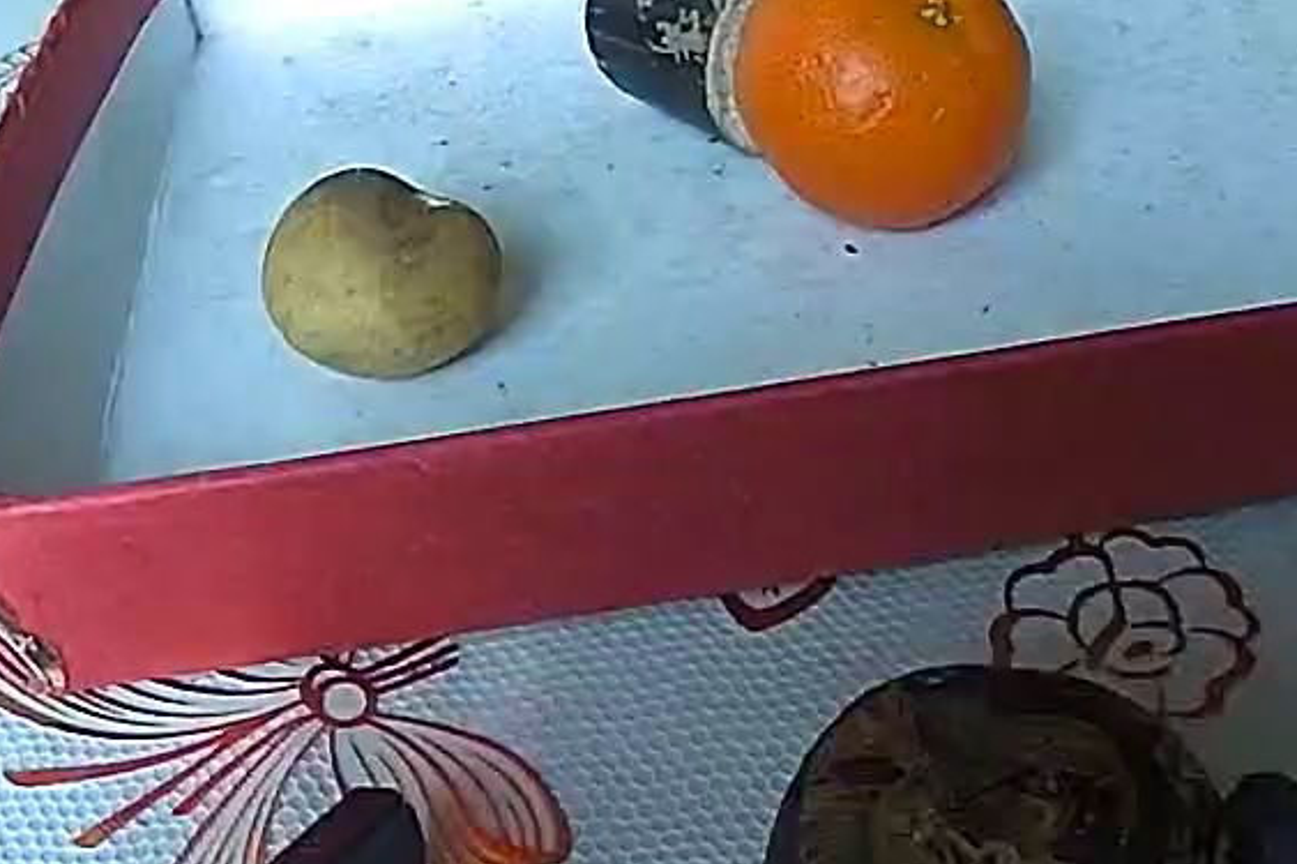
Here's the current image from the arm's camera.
The range from the camera to the tan round fruit @ (381, 282) is 21.5cm.
Side to side, the width of the tan round fruit @ (381, 282) is about 3.2cm.
The photo places the red-rimmed white tray @ (1277, 252) at a depth of 24.8cm.
